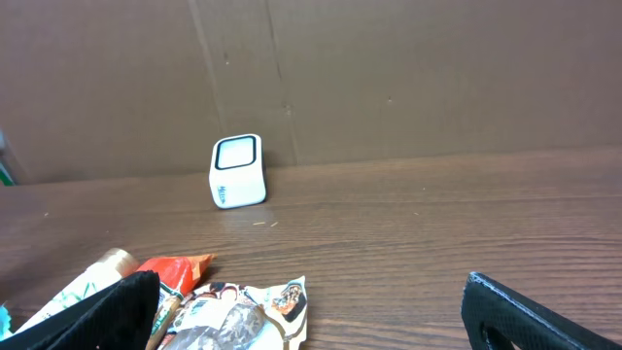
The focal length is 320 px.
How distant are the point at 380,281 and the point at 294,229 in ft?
0.51

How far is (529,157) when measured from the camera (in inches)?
21.50

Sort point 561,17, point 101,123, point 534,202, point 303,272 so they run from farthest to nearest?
point 101,123 → point 561,17 → point 534,202 → point 303,272

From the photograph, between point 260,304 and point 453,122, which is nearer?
point 260,304

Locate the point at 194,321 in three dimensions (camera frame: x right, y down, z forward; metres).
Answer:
(-0.102, 0.133, 0.282)

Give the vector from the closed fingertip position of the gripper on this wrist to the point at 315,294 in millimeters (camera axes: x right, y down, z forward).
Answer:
(8, 95, 245)

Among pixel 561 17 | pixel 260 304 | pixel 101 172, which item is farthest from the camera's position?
pixel 101 172

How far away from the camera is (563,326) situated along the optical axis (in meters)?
0.06

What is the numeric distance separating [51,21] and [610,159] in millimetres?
1046

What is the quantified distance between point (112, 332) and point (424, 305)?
11.60 inches

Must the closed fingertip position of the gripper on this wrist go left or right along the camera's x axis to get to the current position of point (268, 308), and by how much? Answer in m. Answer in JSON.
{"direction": "left", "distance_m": 0.036}

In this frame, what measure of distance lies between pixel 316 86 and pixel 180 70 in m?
0.27

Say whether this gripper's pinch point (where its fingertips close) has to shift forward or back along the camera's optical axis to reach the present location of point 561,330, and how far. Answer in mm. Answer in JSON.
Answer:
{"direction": "back", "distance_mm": 34}

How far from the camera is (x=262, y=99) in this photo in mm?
619

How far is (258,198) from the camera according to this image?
53.6 centimetres

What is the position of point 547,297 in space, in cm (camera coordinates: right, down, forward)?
(22.5, 11.6, 29.3)

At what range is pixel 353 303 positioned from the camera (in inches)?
12.61

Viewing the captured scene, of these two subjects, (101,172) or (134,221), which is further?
(101,172)

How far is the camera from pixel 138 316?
3.36 inches

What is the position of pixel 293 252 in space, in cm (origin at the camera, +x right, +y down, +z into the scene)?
(-1.8, 10.2, 41.0)

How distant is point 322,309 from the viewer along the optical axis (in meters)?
0.32

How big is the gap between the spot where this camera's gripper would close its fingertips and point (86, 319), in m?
0.06

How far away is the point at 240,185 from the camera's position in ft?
1.71

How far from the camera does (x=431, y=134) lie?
0.59 metres

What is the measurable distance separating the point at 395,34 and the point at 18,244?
2.409 ft

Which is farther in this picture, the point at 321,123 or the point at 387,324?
the point at 321,123

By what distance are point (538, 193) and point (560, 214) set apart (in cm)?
5.2
